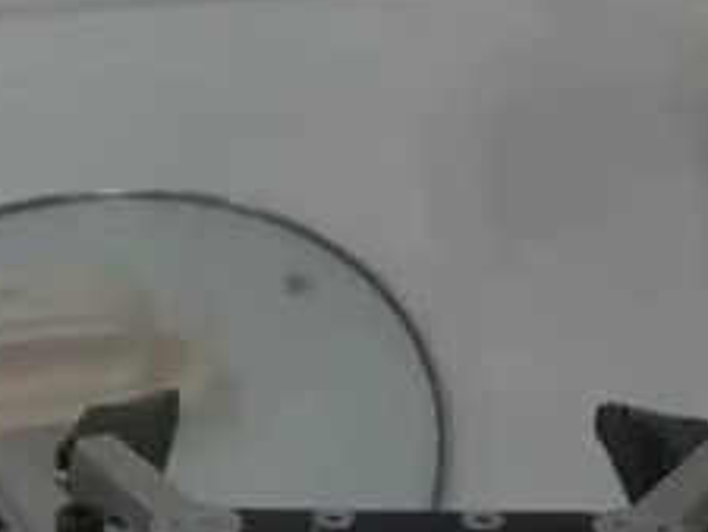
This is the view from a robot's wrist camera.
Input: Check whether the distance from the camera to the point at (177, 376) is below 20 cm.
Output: nope
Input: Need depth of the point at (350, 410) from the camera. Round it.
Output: 38 cm
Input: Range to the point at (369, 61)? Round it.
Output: 58 cm
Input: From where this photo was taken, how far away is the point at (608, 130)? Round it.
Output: 52 cm
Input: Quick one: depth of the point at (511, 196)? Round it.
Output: 48 cm
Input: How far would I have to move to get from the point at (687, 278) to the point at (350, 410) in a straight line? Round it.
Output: 16 cm
